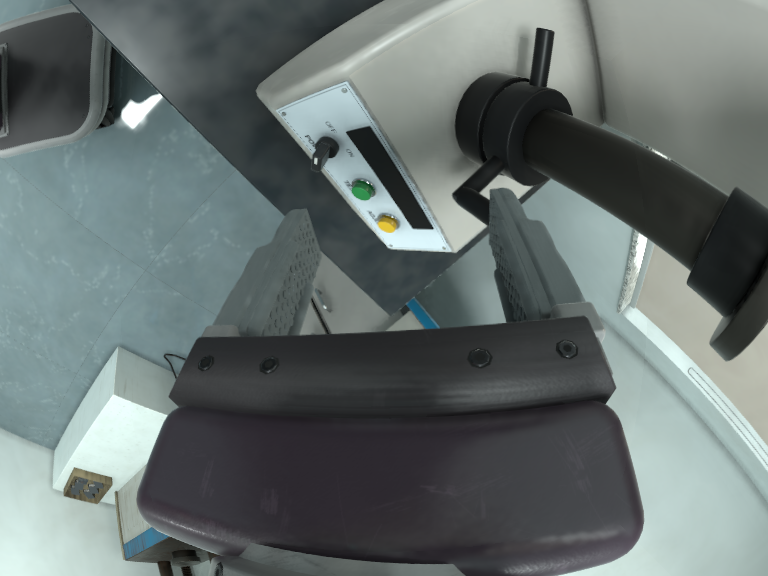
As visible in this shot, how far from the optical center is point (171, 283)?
1231 millimetres

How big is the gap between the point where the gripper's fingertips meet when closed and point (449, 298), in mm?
1720

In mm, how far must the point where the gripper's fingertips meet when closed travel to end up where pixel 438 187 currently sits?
154

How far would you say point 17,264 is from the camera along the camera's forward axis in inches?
30.47

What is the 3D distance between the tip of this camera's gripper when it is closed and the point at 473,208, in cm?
9.1

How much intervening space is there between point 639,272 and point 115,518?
127.42 inches

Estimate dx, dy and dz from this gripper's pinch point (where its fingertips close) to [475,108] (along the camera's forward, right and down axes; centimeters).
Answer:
(7.5, 6.3, -10.8)

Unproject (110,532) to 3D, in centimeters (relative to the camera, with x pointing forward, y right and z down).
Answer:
(128.7, -184.5, 165.0)

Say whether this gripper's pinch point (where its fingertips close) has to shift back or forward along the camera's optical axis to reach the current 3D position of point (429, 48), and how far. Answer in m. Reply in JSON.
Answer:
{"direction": "forward", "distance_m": 0.050}

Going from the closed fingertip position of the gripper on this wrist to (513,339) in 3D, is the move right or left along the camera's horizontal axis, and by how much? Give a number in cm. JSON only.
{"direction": "right", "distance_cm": 1.8}

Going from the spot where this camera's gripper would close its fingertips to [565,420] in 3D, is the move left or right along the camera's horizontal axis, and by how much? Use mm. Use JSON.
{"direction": "right", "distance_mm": 23}

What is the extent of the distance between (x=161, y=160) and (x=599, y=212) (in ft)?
4.821

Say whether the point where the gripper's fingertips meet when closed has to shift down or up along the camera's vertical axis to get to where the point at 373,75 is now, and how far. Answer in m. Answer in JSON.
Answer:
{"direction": "up", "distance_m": 0.117}

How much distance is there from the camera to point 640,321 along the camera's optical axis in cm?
108.9

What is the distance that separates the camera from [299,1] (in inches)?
10.94

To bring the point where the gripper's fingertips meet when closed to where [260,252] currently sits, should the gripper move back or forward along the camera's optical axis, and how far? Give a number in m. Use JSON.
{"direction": "back", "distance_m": 0.028}

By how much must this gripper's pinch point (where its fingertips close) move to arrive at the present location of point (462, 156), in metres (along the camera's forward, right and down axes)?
(0.126, 0.062, -0.087)

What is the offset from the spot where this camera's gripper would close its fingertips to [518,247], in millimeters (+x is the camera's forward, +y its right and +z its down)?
(-50, 36, 16)

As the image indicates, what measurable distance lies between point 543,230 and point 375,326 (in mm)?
993

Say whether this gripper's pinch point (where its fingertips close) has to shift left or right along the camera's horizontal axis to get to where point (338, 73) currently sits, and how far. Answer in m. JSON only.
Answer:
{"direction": "left", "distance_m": 0.038}
